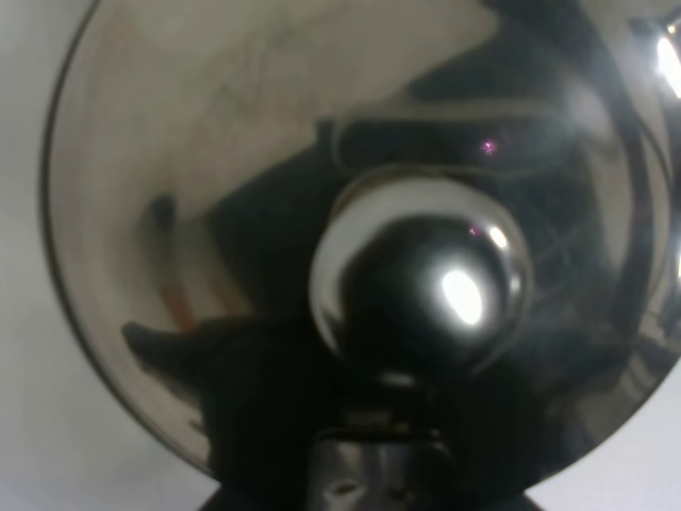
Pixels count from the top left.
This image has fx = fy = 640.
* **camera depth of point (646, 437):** 18.8 centimeters.
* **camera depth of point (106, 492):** 18.2 centimeters.
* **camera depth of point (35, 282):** 16.3 centimeters.
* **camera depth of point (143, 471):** 18.1 centimeters.
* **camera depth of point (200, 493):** 18.3 centimeters.
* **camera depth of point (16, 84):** 15.1 centimeters.
